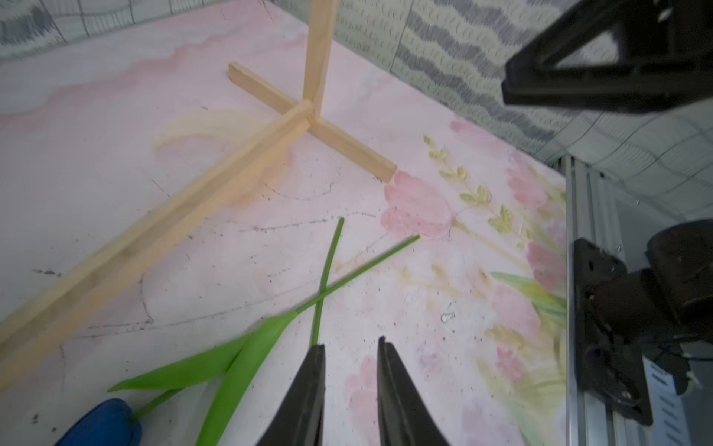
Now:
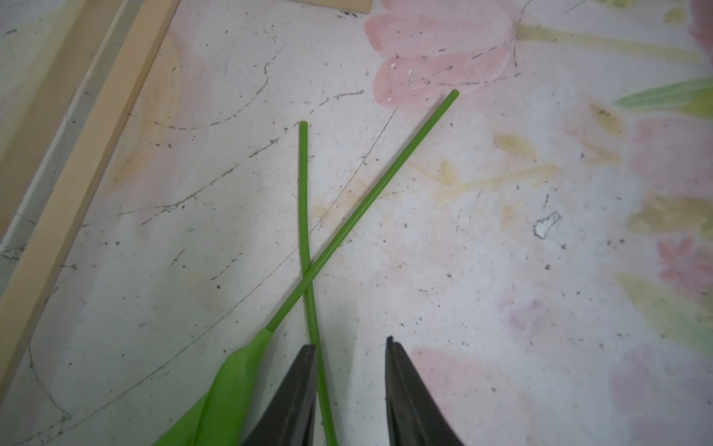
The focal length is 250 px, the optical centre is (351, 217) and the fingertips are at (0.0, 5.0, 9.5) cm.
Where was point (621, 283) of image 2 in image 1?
[477, 361]
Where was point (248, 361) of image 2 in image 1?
[278, 330]
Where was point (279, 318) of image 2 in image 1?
[299, 311]
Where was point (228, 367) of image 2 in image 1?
[265, 329]
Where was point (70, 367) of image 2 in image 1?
[165, 292]
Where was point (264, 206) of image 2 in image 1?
[309, 250]
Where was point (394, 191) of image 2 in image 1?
[377, 270]
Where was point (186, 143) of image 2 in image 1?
[278, 201]
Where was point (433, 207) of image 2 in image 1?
[395, 286]
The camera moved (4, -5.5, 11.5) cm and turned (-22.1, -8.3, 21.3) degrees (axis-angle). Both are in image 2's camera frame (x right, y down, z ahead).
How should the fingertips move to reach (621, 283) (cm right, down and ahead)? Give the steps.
In image 1: (477, 361)
Lens distortion: small
Corrected for the turn = (477, 361) rotated by (22.1, 8.3, -21.3) degrees = (537, 202)
Disparity in x = 537 - 621 = -84 px
Pixels from centre = 537 - 351 = 186 px
Depth = (focal length × move right - pixels from centre × move ahead) / disparity = (250 × 4 - 186 × 11.5) / (-84) = (1000 - 2139) / (-84) = -1139 / (-84) = 13.6 cm
Right of the camera ≈ 14.7 cm
Down from the camera ≈ 3.4 cm
From the fingertips = (right, down, depth) - fingertips = (14.7, 3.4, 13.6) - (0.0, 5.0, 9.5) = (14.7, -1.6, 4.1) cm
If I closed now, would that point be between the fingertips? no
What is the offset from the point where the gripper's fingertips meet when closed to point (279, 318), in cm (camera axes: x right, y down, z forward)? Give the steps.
In image 1: (299, 311)
Lens distortion: small
Corrected for the turn = (299, 311) rotated by (22.1, 8.3, -21.3) degrees = (355, 217)
Disparity in y = 217 - 318 = -101 px
Pixels from centre = 217 - 217 = 0 px
Depth = (focal length × move down - pixels from centre × move ahead) / disparity = (250 × (-5.5) - 0 × 11.5) / (-101) = (-1375 - 0) / (-101) = -1375 / (-101) = 13.6 cm
Right of the camera ≈ -4.0 cm
Down from the camera ≈ 5.2 cm
From the fingertips = (right, down, depth) - fingertips = (-4.0, 5.2, 13.6) - (0.0, 5.0, 9.5) = (-4.0, 0.2, 4.1) cm
If I closed now, would that point be between the fingertips? no
